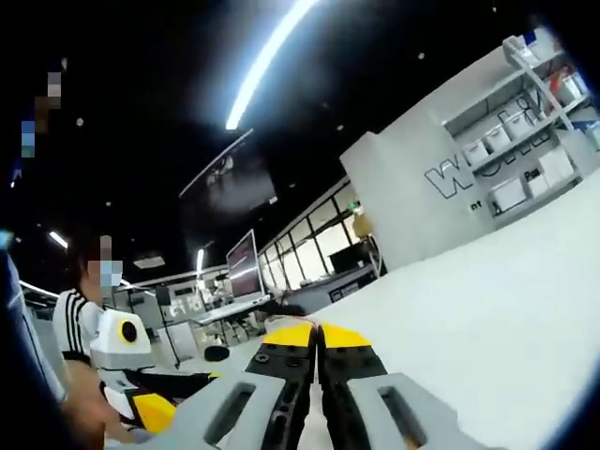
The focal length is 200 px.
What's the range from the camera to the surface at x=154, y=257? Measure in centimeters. That's 405.5 cm.
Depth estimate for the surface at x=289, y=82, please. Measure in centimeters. About 174.9 cm from the camera.
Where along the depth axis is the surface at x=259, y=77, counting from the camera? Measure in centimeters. Depth: 125.6 cm.
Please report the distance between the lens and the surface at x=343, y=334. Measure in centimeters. Roughly 9.3 cm from the viewpoint.
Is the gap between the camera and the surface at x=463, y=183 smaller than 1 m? No
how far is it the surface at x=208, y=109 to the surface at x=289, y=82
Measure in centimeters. My estimate is 96.0 cm.
